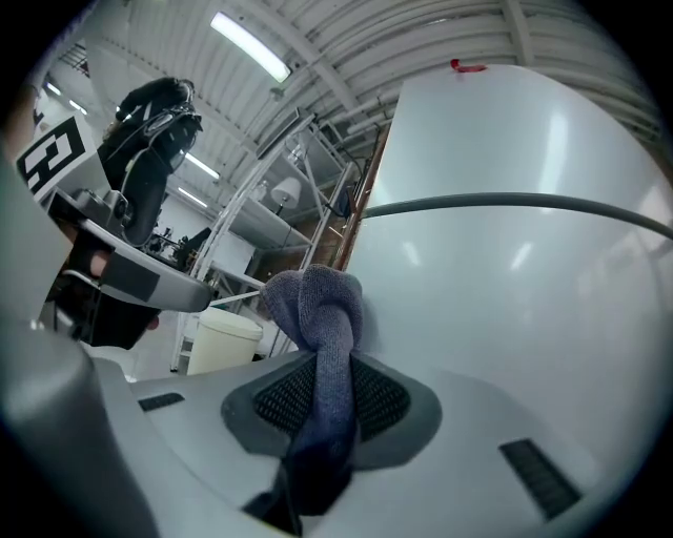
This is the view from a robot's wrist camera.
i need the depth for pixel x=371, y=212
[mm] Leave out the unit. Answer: 165
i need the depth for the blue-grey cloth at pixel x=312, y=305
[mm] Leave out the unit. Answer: 101
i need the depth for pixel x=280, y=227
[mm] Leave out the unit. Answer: 1022
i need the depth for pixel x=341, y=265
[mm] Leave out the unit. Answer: 484
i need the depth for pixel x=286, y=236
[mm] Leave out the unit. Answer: 1150
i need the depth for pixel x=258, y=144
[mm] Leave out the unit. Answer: 2299
